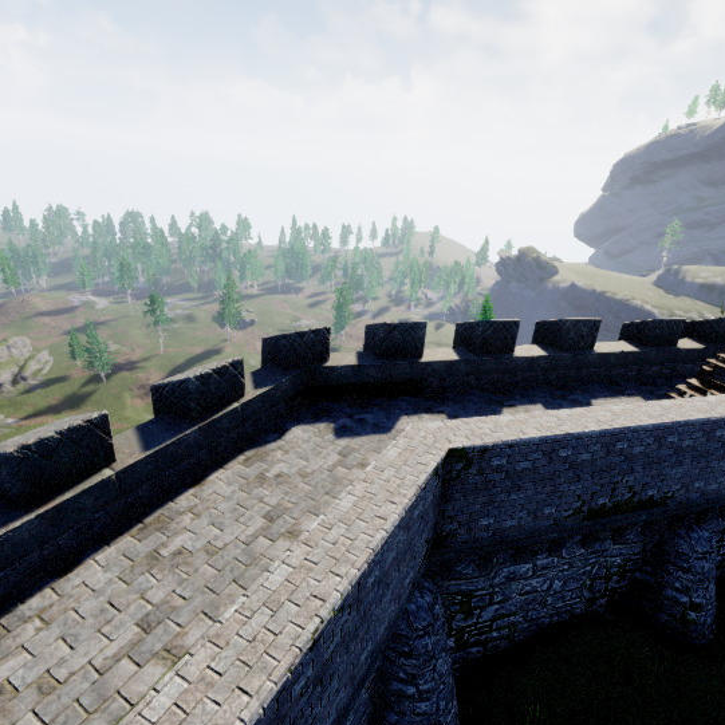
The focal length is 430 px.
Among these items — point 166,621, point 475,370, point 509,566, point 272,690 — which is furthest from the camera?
point 475,370

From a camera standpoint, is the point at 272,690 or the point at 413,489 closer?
the point at 272,690

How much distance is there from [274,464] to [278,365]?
2803 mm

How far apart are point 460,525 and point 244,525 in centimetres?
432

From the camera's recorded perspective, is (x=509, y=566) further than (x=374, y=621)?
Yes

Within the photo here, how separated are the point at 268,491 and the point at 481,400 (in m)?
6.65

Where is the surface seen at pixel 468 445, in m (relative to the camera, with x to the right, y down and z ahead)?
(2.02, 1.58, 8.09)

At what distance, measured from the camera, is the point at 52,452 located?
241 inches

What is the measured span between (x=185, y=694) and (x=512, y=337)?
1120 cm

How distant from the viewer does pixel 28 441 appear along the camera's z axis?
5.85m

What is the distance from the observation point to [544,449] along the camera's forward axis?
8.64 metres

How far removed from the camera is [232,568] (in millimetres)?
6502

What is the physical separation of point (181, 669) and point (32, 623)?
2843 mm

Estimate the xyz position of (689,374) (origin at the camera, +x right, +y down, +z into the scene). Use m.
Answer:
(11.64, 0.45, 14.89)

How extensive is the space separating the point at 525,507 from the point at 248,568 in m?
5.85

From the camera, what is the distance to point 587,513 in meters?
9.83

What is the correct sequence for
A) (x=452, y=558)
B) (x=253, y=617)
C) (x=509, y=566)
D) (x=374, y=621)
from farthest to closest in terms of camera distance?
(x=509, y=566), (x=452, y=558), (x=374, y=621), (x=253, y=617)

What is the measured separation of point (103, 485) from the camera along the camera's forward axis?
6663 mm

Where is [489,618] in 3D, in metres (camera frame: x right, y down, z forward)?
(3.34, 6.69, 11.21)

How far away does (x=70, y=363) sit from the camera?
77.1 metres

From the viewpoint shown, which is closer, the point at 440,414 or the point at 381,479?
the point at 381,479

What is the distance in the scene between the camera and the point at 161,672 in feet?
16.9

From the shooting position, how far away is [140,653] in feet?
17.5
